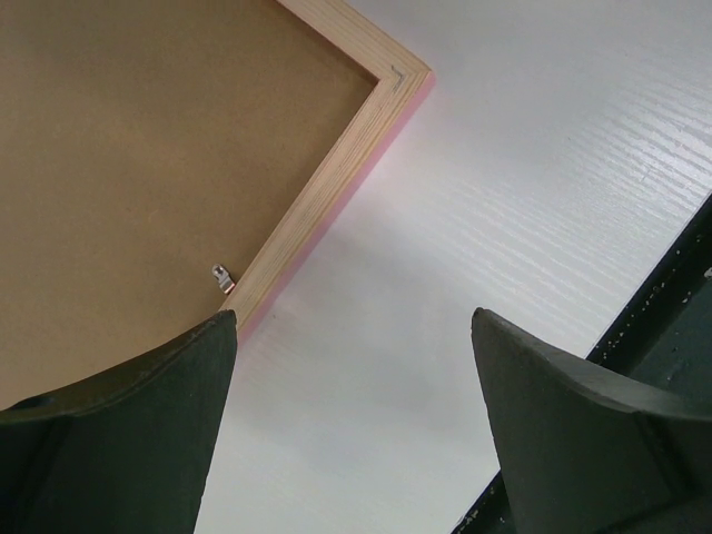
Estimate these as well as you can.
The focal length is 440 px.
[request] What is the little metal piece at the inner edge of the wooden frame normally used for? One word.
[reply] Hanging
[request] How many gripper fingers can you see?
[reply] There are two gripper fingers in view.
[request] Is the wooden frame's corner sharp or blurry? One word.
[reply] Sharp
[request] the small metal clip at (223, 274) vs the surface at (669, 56), which is further away
[reply] the small metal clip at (223, 274)
[request] How much is the distance from the brown backing board at (134, 145) to the surface at (436, 437), in millimeters?
[reply] 216 mm
[request] From this vantage point, how far off is the surface at (494, 254), in millimeters?
[reply] 194 mm
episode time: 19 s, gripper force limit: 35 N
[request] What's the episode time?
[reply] 19 s
[request] How far does the brown backing board at (134, 145) lie from the point of view of this shot, in millimeters?
[reply] 225 mm
